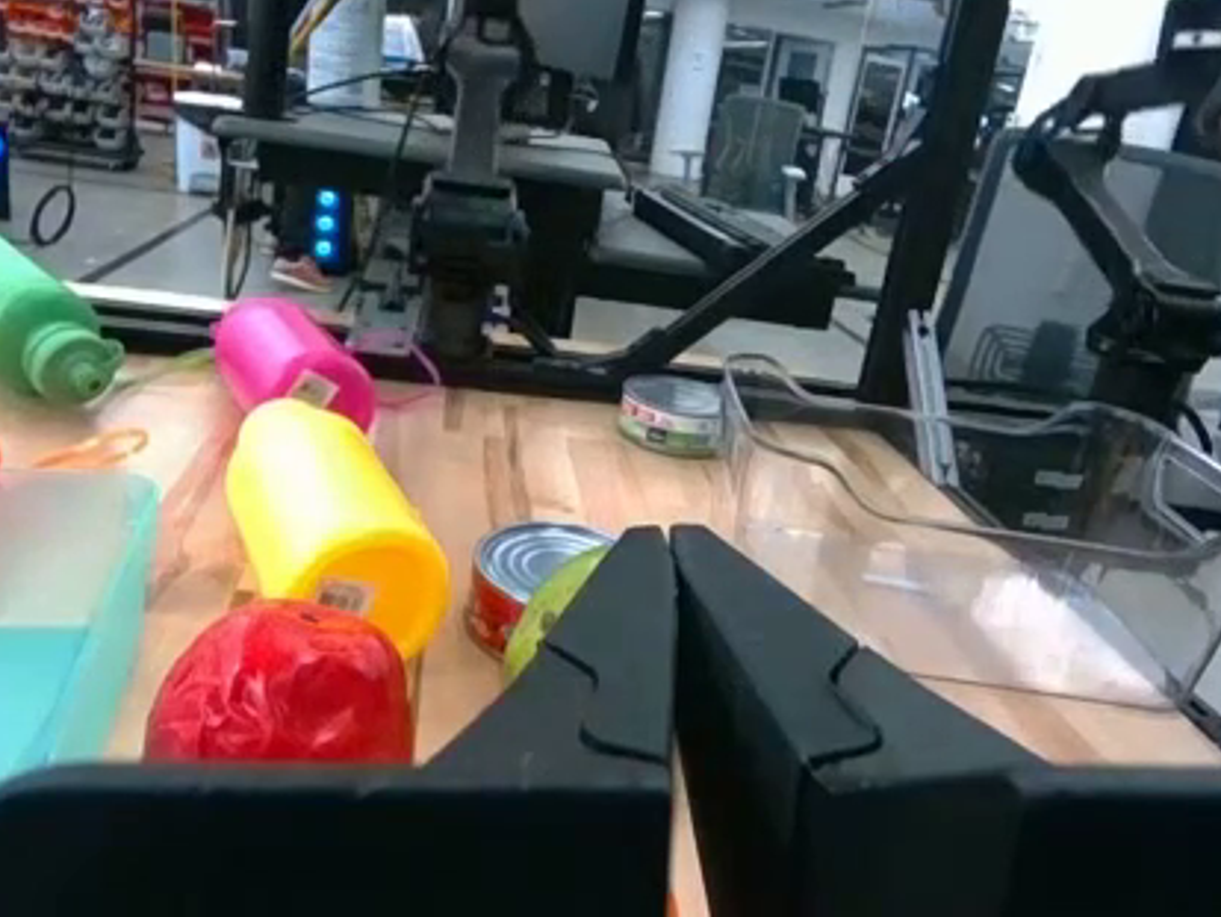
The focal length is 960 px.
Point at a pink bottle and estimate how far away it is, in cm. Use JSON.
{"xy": [284, 358], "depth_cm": 55.7}
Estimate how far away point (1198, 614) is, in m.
0.436
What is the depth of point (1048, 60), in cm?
434.9
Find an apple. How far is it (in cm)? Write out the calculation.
Pixel: (284, 685)
Edges: (167, 680), (406, 683)
Span in the image = sqrt((406 - 167)**2 + (683 - 680)**2) = 239 px
True span ~ 7.0 cm
Distance = focal length * true span / span in the image = 960 * 7.0 / 239 = 28.1 cm
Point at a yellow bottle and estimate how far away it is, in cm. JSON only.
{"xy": [343, 546], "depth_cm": 35.9}
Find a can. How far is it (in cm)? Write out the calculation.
Pixel: (526, 549)
Edges: (466, 623), (563, 524)
Span in the image = sqrt((563 - 466)**2 + (623 - 524)**2) = 139 px
True span ~ 6.8 cm
Distance = focal length * true span / span in the image = 960 * 6.8 / 139 = 47.0 cm
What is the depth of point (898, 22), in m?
4.530
